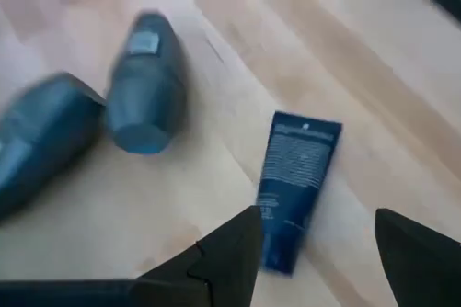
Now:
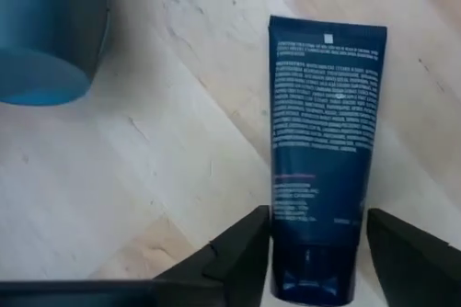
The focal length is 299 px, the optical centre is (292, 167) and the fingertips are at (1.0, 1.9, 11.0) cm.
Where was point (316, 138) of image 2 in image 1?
[286, 177]
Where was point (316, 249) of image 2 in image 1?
[274, 236]
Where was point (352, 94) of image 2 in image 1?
[312, 156]
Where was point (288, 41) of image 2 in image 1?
[281, 124]
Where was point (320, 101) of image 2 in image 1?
[292, 158]
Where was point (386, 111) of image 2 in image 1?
[337, 170]
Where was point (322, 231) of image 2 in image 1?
[277, 226]
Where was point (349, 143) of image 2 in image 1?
[304, 182]
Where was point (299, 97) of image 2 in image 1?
[280, 154]
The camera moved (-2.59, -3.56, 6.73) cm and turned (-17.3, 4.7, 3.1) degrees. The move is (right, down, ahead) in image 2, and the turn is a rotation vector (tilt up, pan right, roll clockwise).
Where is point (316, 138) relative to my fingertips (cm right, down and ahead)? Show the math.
Match in image 1: (286, 177)
Lens distortion: small
With the camera's turn undone = (286, 177) rotated by (17.3, -4.7, -3.1) degrees = (259, 86)
Parallax in x = 259 - 316 = -57 px
Pixels from centre = 259 - 292 = -33 px
Depth = (focal length × move right - pixels from centre × move ahead) / parallax = (299 × (-2.59) - (-33) × 6.73) / (-57) = (-774.41 - (-222.09)) / (-57) = -552.32 / (-57) = 9.7 cm
Right of the camera = (x - centre x) × depth / focal length = (316 - 292) × 9.7 / 299 = 0.8 cm
Down from the camera = (y - centre y) × depth / focal length = (138 - 167) × 9.7 / 299 = -0.9 cm
Offset = (right, down, depth) - fingertips = (0.8, -0.9, 9.7) - (1.0, 1.9, 11.0) = (-0.2, -2.8, -1.3) cm
Between the fingers? no
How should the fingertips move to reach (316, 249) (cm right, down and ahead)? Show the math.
Match in image 1: (274, 236)
Lens distortion: small
With the camera's turn undone = (274, 236) rotated by (17.3, -4.7, -3.1) degrees = (251, 146)
Parallax in y = 146 - 249 = -103 px
Pixels from centre = 146 - 167 = -21 px
Depth = (focal length × move down - pixels from centre × move ahead) / parallax = (299 × (-3.56) - (-21) × 6.73) / (-103) = (-1064.44 - (-141.33)) / (-103) = -923.11 / (-103) = 9.0 cm
Right of the camera = (x - centre x) × depth / focal length = (316 - 292) × 9.0 / 299 = 0.7 cm
Down from the camera = (y - centre y) × depth / focal length = (249 - 167) × 9.0 / 299 = 2.5 cm
Offset = (right, down, depth) - fingertips = (0.7, 2.5, 9.0) - (1.0, 1.9, 11.0) = (-0.3, 0.6, -2.0) cm
Between the fingers? yes
